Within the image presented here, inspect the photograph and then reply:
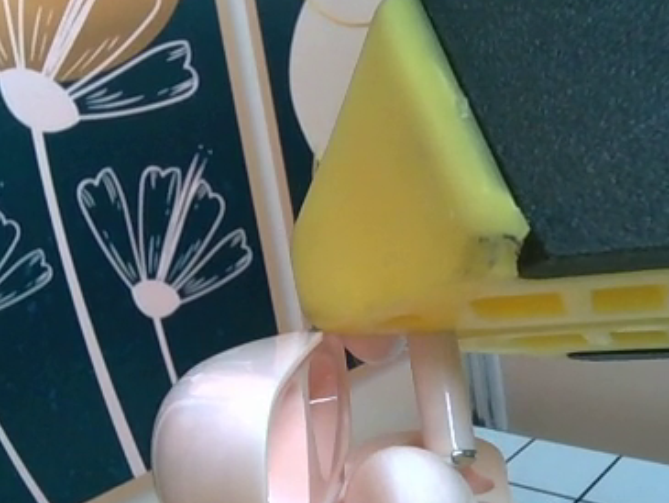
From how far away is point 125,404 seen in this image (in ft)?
1.92

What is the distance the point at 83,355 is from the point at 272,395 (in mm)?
521

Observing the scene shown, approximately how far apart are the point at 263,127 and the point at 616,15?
2.076ft

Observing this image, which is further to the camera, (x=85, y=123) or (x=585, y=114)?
(x=85, y=123)

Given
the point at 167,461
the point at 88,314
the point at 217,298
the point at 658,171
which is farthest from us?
the point at 217,298

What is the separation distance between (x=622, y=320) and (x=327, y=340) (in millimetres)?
36

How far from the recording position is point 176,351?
61.7 centimetres

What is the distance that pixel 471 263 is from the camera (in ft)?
0.22

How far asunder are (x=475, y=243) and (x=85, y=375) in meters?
0.55

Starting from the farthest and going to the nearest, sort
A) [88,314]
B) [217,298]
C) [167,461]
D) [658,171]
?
[217,298], [88,314], [167,461], [658,171]

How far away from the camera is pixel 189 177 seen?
628mm

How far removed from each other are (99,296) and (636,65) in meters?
0.55

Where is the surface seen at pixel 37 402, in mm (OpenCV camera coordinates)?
(-213, 110, 540)

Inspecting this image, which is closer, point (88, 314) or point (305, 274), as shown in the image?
point (305, 274)

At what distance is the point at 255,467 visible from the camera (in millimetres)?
74

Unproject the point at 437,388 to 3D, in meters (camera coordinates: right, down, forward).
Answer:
(0.012, 0.016, 0.085)

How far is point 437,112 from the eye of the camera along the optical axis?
70mm

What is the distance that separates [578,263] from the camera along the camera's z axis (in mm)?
61

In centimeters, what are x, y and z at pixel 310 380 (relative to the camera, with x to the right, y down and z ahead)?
(-0.3, 1.6, 8.9)

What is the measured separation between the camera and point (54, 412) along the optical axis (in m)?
0.55

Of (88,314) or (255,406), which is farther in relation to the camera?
(88,314)

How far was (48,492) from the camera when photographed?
0.54 meters

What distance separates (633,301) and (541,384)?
0.81m
